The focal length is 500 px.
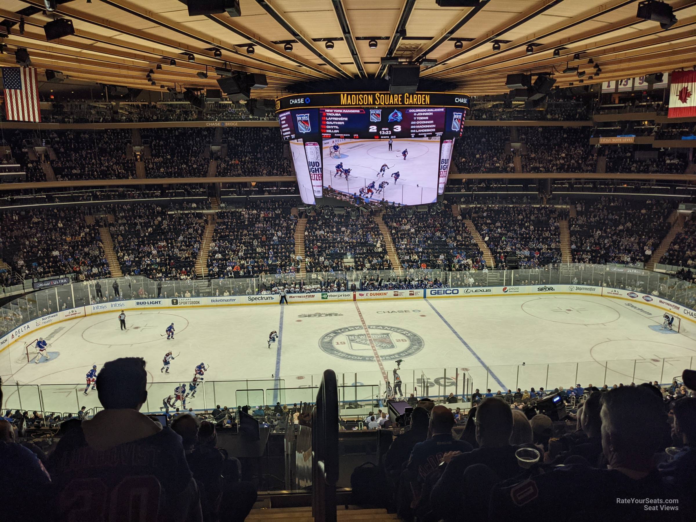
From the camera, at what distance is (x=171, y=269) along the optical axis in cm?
3141

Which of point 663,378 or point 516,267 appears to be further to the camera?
point 516,267

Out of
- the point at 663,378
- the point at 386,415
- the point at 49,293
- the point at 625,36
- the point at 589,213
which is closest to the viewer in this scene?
the point at 625,36

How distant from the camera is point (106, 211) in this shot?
35.2 m

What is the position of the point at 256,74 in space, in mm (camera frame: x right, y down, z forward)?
(-2474, -5055, 13492)

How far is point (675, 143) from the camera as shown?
3103 centimetres

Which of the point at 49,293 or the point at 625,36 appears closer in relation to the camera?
the point at 625,36

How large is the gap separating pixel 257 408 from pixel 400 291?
1815 cm

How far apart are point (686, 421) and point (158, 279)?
2978cm

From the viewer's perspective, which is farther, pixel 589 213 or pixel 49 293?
pixel 589 213

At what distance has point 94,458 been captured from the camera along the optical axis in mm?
2047

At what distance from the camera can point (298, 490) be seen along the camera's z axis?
4.54m

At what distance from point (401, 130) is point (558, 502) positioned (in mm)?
18509

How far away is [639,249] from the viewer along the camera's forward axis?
33125 millimetres

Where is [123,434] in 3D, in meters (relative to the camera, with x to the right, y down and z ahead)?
(-0.95, 0.73, 2.10)

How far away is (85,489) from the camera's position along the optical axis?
1.98 m

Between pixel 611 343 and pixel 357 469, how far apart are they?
67.2ft

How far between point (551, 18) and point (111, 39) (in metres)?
7.98

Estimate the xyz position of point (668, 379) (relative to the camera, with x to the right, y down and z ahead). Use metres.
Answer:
(10.18, 3.76, 15.80)

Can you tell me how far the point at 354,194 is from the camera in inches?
915

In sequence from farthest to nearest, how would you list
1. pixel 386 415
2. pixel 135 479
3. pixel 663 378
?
pixel 663 378 > pixel 386 415 > pixel 135 479

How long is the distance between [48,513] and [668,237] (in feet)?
127

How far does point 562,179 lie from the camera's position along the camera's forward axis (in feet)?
132
